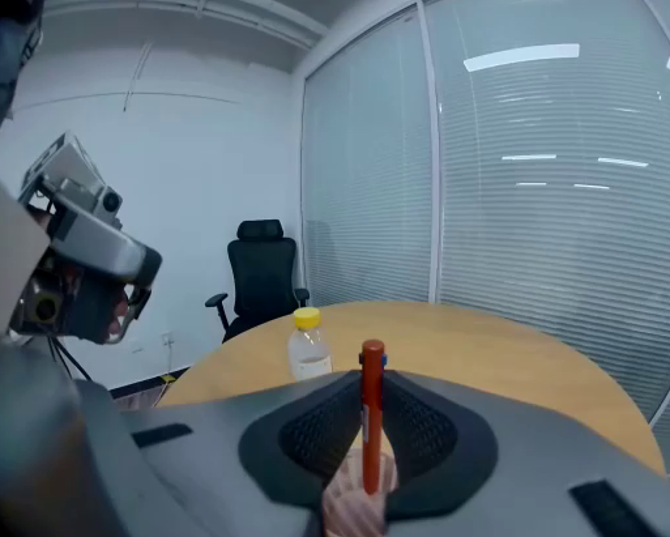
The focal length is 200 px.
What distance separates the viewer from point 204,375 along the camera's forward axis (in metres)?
0.384

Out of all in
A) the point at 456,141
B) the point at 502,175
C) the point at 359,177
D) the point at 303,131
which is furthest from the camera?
the point at 303,131

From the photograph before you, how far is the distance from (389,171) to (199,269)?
148.2 centimetres

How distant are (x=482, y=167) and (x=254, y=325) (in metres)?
1.521

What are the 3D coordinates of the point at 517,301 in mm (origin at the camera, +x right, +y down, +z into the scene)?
(658, 122, 528)

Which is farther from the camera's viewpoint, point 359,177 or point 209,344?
point 209,344

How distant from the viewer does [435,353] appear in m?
0.430

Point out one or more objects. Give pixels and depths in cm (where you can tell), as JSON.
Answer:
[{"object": "pink striped pen holder", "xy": [355, 519]}, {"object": "red pen", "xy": [372, 420], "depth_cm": 9.5}]

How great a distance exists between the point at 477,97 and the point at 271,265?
5.265 feet

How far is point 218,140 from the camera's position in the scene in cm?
131.1

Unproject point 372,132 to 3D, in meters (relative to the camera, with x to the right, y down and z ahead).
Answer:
(0.181, -0.736, 0.929)

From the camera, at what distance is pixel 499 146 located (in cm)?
49.3

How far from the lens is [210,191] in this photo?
1.366 meters

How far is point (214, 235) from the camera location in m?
1.442

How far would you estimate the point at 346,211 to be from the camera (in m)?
1.184

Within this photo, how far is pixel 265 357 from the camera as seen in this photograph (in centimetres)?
46.9

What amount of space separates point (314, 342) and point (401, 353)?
26.9 cm

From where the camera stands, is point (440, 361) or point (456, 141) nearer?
point (440, 361)
